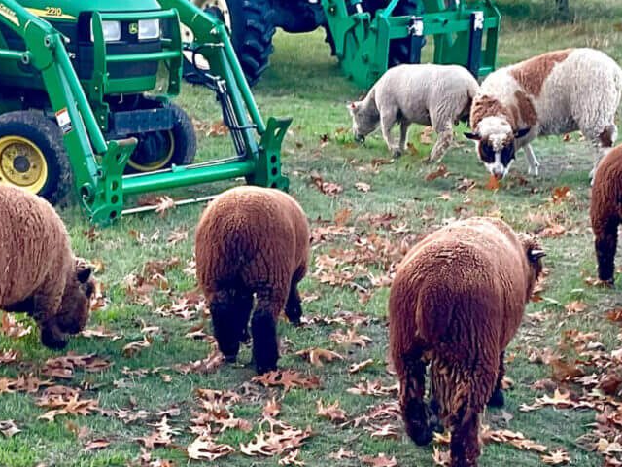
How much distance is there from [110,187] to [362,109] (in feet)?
14.3

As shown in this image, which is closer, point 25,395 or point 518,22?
point 25,395

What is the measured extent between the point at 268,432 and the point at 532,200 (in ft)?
17.2

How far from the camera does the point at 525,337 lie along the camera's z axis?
7.50 metres

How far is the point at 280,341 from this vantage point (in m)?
7.14

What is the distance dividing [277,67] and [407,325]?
12823 mm

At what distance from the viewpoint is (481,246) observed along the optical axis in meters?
5.69

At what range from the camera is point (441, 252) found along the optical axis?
5.55 meters

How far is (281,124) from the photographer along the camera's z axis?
32.5ft

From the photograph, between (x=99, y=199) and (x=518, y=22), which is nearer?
(x=99, y=199)

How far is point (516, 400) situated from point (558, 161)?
20.7 ft

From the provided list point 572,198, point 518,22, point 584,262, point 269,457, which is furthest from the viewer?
point 518,22

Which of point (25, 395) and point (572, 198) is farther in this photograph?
point (572, 198)

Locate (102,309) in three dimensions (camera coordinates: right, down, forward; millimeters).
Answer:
(-1321, 485, 7877)

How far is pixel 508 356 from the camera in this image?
7.17 meters

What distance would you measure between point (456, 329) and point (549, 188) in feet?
20.2

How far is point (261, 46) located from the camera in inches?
586

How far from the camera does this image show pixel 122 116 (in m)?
9.91

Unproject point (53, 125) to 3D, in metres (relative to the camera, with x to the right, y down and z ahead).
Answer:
(-1.99, -0.83, 9.69)

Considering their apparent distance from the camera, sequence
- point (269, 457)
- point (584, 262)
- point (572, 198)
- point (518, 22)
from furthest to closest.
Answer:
point (518, 22) > point (572, 198) > point (584, 262) > point (269, 457)

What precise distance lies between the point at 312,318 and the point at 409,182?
386 cm

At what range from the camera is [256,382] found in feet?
22.2

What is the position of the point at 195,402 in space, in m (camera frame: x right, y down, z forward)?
(-0.61, 0.89, 6.52)
